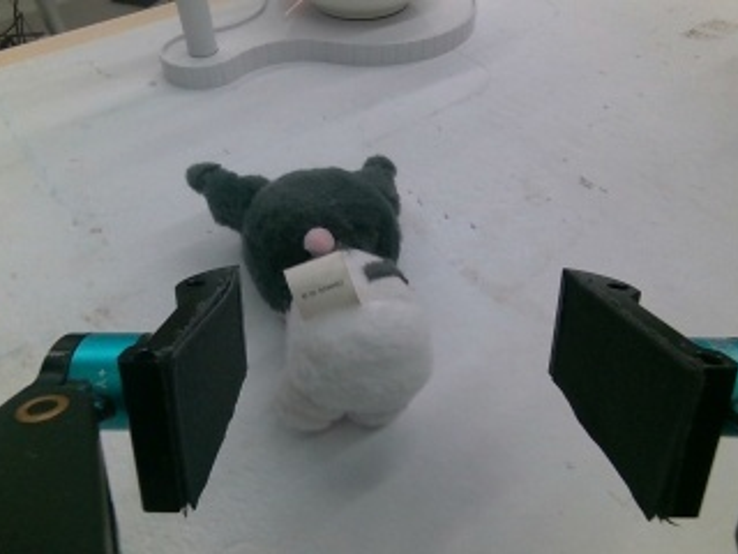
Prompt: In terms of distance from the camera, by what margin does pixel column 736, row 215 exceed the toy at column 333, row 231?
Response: About 8.7 cm.

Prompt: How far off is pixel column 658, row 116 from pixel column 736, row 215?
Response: About 9.0 cm.

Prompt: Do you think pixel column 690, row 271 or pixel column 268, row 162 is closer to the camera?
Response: Pixel column 690, row 271.

